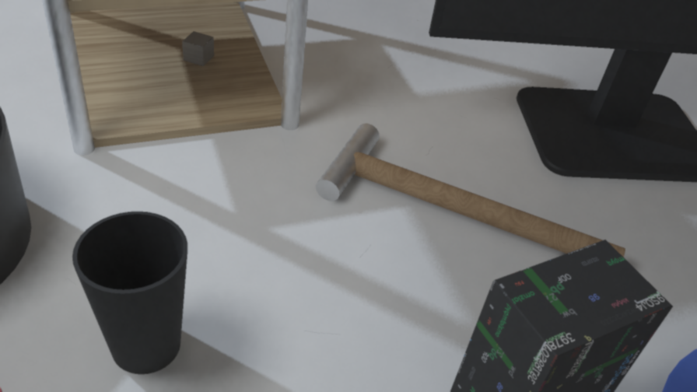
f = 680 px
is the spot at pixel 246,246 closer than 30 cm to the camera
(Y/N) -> N.
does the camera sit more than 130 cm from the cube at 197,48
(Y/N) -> N.
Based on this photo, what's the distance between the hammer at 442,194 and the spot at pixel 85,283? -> Approx. 36.8 cm.
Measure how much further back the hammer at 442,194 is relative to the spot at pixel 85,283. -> Approx. 24.4 cm.
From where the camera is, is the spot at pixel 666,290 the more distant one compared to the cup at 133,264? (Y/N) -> Y.
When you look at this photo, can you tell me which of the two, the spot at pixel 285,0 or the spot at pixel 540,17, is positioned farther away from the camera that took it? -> The spot at pixel 285,0.
